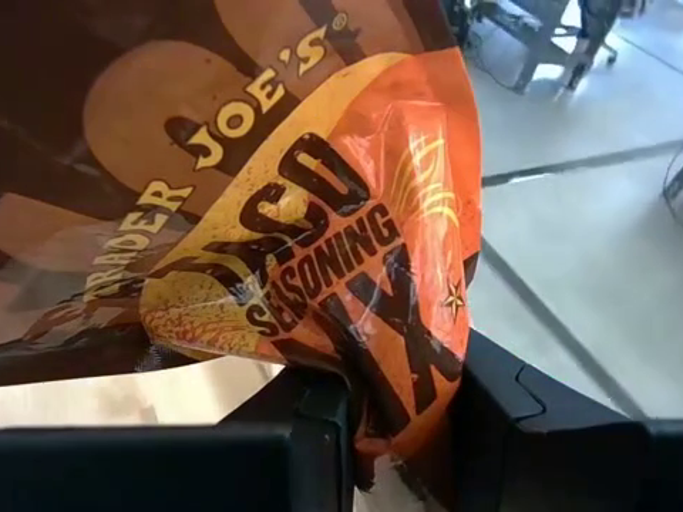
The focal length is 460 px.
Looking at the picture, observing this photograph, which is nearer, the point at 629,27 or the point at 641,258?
the point at 641,258

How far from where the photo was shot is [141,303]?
9.7 cm

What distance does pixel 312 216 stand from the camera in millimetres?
82

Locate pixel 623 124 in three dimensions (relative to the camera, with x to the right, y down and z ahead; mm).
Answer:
(1898, -884, 3003)

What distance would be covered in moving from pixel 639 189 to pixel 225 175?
2.92 meters

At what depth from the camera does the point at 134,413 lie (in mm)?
368

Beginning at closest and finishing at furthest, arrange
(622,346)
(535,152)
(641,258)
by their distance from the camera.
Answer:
1. (622,346)
2. (641,258)
3. (535,152)

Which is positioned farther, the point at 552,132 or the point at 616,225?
the point at 552,132

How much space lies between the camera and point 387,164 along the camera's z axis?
3.14 inches

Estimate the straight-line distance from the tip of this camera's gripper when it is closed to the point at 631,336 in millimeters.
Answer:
1950

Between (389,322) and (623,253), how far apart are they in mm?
2337

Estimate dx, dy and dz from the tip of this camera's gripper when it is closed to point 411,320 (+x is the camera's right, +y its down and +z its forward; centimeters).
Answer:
(-0.2, -0.7, -3.0)

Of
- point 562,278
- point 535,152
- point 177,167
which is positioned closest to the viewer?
point 177,167

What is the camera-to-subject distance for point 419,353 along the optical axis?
0.08 metres

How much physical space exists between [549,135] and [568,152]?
0.18 metres

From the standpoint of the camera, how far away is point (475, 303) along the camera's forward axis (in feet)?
5.45

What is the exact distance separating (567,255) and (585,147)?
1075 mm

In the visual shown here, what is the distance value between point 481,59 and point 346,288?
3549 millimetres

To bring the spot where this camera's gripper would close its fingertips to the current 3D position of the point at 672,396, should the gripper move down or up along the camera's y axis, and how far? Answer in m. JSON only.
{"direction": "down", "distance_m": 0.468}

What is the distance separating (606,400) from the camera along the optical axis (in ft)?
4.87

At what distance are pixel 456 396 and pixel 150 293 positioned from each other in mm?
62

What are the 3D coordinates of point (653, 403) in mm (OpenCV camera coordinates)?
(1056, 497, 1513)

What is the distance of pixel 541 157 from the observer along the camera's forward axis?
2483mm

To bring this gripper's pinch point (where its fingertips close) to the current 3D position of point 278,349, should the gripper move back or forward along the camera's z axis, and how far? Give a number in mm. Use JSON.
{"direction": "back", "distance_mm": 23}

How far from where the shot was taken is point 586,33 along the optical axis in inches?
121.92

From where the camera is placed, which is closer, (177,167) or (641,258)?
(177,167)

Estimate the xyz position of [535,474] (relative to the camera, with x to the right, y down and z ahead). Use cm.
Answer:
(2.3, 2.5, 5.3)
